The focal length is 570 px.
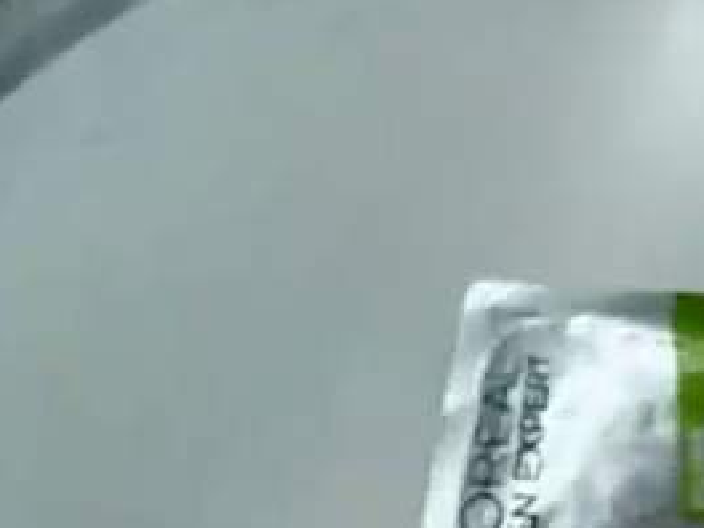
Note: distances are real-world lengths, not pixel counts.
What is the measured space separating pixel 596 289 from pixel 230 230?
158mm

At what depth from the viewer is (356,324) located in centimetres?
18.7

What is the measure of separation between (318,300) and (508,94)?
0.151 m

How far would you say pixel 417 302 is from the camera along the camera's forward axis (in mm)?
186

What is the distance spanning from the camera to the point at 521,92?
27.3cm

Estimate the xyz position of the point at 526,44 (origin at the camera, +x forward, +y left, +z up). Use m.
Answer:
(0.319, -0.097, 0.138)

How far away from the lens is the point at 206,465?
166mm

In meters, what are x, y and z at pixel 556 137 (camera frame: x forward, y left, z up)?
(0.235, -0.087, 0.058)

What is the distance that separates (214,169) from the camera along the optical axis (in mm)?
298

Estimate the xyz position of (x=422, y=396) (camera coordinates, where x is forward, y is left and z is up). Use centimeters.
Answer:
(15.9, -2.0, -3.8)

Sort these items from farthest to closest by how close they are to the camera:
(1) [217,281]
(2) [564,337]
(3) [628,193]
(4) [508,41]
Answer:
(4) [508,41]
(1) [217,281]
(3) [628,193]
(2) [564,337]

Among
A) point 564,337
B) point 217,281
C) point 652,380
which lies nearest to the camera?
point 652,380

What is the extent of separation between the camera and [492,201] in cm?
21.3

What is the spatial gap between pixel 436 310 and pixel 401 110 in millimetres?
142

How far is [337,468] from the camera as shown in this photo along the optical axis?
0.495 feet

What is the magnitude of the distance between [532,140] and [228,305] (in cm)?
14.5

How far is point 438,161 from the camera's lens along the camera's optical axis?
242 millimetres

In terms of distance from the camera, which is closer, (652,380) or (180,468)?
(652,380)

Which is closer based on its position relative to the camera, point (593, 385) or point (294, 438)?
point (593, 385)

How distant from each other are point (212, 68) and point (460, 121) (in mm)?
257

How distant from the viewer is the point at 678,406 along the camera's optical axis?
12.7 cm

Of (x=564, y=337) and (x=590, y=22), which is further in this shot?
(x=590, y=22)

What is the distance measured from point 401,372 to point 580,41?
251mm
